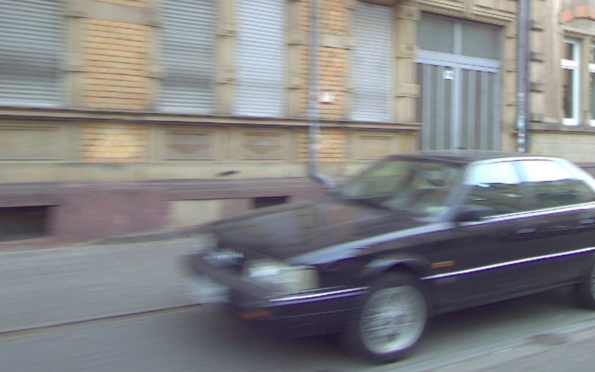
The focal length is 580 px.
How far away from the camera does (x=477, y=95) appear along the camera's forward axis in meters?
12.6

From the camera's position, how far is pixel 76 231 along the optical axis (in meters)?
7.32

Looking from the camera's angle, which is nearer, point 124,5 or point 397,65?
point 124,5

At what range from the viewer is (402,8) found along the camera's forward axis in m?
10.2

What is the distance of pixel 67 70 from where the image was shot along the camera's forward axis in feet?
24.0

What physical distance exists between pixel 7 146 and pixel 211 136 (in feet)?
8.73

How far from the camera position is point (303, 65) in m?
9.16

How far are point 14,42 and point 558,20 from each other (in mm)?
10801

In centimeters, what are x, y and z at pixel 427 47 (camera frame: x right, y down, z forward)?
(250, -254, 1090)

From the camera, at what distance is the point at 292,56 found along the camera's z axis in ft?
29.6

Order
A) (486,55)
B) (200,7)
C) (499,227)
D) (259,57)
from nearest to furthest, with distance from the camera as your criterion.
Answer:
(499,227), (200,7), (259,57), (486,55)

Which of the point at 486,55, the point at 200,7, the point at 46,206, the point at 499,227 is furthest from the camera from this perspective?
the point at 486,55

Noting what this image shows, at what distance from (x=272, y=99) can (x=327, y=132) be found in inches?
41.9

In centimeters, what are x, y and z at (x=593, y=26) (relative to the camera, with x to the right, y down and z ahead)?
(693, -359, 1328)

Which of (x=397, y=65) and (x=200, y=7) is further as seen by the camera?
(x=397, y=65)

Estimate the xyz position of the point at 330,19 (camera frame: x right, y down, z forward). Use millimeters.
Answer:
(545, -2642, 9384)

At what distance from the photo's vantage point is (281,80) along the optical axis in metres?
9.11

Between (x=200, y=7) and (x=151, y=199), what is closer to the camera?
(x=151, y=199)

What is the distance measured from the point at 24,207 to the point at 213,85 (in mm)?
2980

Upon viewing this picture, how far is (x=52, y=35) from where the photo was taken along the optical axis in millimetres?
7289

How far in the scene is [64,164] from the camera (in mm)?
7294

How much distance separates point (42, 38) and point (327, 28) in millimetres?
4364

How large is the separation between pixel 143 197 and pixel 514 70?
816cm
